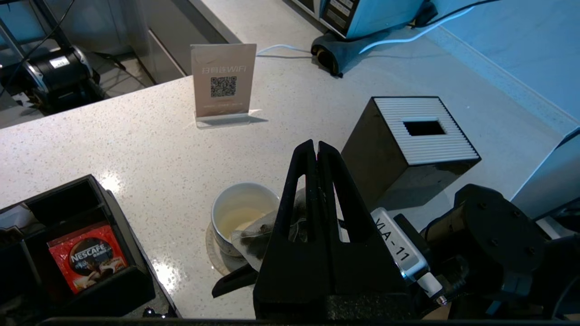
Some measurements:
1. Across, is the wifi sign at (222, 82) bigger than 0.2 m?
No
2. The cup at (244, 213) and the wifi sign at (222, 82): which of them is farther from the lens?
The wifi sign
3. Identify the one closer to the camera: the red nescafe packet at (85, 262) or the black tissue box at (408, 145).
The red nescafe packet
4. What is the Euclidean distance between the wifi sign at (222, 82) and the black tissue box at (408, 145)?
About 31.4 cm
